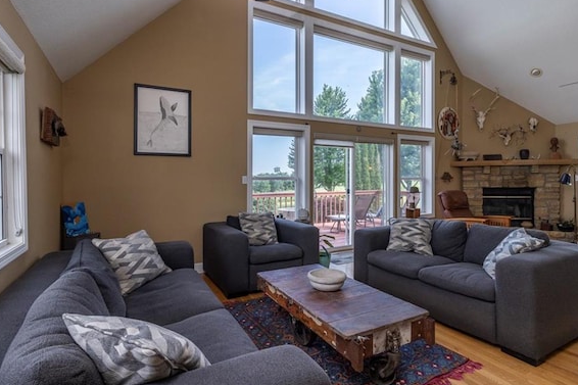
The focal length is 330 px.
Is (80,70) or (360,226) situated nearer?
(80,70)

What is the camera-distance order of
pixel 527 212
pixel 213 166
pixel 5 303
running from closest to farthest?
pixel 5 303 → pixel 213 166 → pixel 527 212

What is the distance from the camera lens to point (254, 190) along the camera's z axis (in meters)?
4.71

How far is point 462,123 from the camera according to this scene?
6644 millimetres

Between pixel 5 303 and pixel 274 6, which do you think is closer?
pixel 5 303

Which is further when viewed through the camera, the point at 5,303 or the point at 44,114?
the point at 44,114

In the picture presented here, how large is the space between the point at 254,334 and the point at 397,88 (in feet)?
16.3

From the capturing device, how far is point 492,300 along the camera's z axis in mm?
2278

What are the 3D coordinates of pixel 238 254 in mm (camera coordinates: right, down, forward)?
(-501, 617, 3297)

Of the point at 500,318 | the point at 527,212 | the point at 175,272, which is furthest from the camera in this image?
the point at 527,212

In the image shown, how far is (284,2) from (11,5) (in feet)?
12.0

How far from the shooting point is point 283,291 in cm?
233

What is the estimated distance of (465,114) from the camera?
6.67 metres

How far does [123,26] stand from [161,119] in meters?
1.05

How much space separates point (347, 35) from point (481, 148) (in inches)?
148

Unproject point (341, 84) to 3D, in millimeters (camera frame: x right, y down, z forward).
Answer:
(874, -1797, 5405)

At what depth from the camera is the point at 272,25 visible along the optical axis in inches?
189

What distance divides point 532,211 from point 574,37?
3.17 meters

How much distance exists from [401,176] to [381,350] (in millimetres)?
4742

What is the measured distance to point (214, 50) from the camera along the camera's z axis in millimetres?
4282

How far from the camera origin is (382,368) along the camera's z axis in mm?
1903

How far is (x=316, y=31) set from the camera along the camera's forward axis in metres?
5.11

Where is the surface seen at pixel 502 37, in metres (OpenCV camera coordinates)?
(3.72, -2.70, 5.59)
